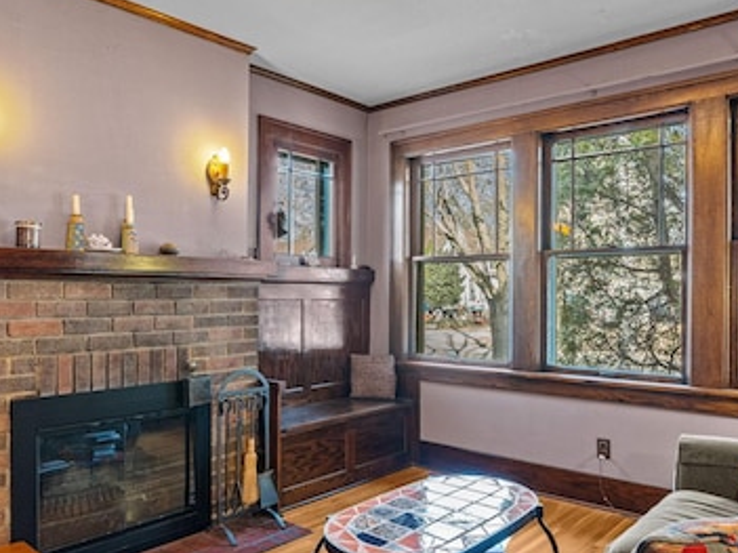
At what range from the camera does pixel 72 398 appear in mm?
2781

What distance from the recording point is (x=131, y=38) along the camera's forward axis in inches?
126

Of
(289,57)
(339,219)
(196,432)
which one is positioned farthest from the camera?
(339,219)

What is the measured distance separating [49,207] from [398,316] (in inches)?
107

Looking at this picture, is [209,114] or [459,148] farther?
[459,148]

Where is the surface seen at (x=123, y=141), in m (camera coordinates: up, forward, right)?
(0.68, 3.15, -1.25)

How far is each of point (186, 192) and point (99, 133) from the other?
0.56 meters

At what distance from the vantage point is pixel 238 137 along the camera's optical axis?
12.2 ft

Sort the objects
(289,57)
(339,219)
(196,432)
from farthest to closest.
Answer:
(339,219), (289,57), (196,432)

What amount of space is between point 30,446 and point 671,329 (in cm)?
346

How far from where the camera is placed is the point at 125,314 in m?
3.03

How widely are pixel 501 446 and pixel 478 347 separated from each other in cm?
70

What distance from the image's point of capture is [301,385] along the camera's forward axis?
14.5ft

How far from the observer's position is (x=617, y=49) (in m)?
3.89

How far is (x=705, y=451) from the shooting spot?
2.72 m

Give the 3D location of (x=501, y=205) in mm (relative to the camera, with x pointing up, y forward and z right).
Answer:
(494, 4512, 910)

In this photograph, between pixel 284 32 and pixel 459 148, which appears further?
pixel 459 148

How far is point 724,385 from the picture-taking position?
140 inches

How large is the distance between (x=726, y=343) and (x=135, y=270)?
3120 millimetres

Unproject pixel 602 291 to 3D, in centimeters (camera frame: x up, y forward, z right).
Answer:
(-10, 409, 145)

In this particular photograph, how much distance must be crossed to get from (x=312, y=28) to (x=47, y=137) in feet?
5.04

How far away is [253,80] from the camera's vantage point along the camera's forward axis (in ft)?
13.5

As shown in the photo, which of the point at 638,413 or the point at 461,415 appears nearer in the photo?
the point at 638,413
